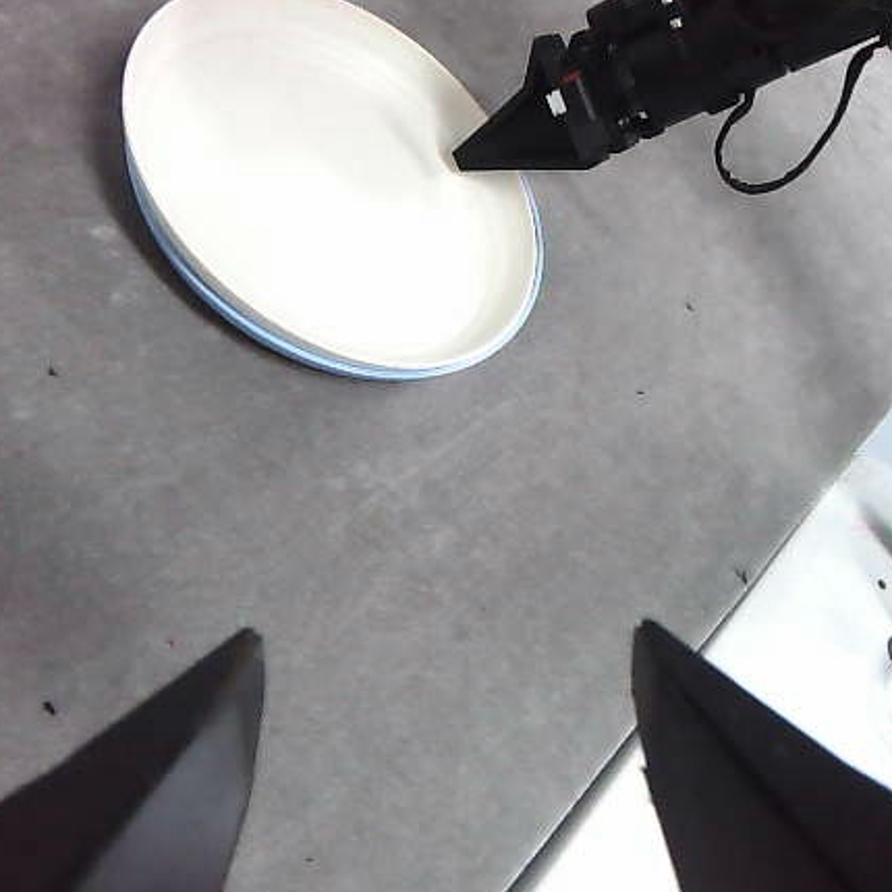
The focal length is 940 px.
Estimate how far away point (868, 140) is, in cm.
73.7
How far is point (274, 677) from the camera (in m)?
0.345
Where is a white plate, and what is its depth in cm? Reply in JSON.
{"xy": [295, 125], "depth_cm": 46.2}
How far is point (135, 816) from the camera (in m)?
0.083
